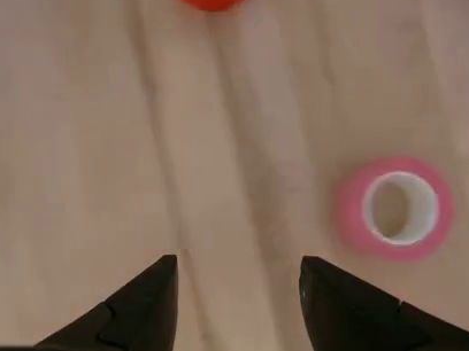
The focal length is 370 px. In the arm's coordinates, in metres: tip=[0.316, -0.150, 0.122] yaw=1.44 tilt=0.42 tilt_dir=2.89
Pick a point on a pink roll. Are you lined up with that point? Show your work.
Pink roll: at (394, 208)
Where the gripper would land: (208, 246)
Gap right in the picture ≈ 0.110 m
Gap up in the picture ≈ 0.023 m
Picture right, in the arm's axes = (cos(yaw), sin(yaw)) = (cos(1.44), sin(1.44)) = (0.130, 0.991)
Picture up, in the arm's axes = (-sin(yaw), cos(yaw)) = (-0.991, 0.130)
Move = gap right · picture right + gap up · picture up = 0.110 · (0.130, 0.991) + 0.023 · (-0.991, 0.130) = (-0.008, 0.112) m
New position = tip + move = (0.316, -0.150) + (-0.008, 0.112) = (0.308, -0.038) m
Length of the move = √((-0.008)² + 0.112²) = 0.112 m
Lined up (within 0.02 m)? 0.112 ≥ 0.02, so no
